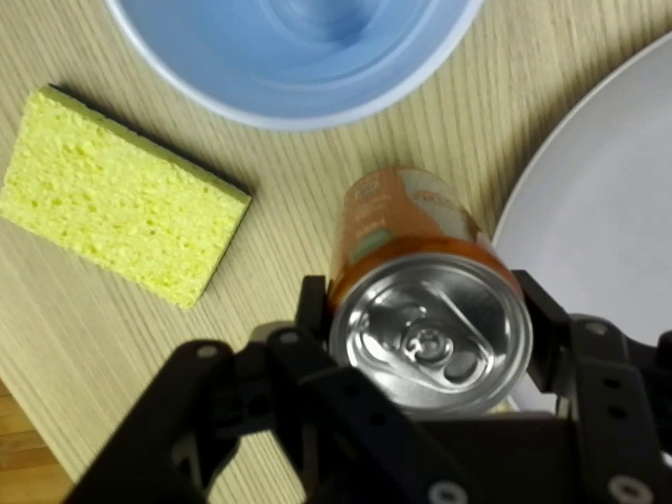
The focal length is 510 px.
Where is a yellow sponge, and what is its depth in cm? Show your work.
Position in the image: (127, 196)
Opposite edges: (14, 145), (223, 254)
Apparent size = √((223 − 14)² + (254 − 145)²) = 236 px
True size ≈ 11.0 cm
Depth = focal length × true size ÷ apparent size = 510 × 11.0 ÷ 236 = 23.8 cm
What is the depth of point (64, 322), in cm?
30.4
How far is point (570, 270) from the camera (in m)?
0.257
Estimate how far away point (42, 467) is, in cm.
149.8
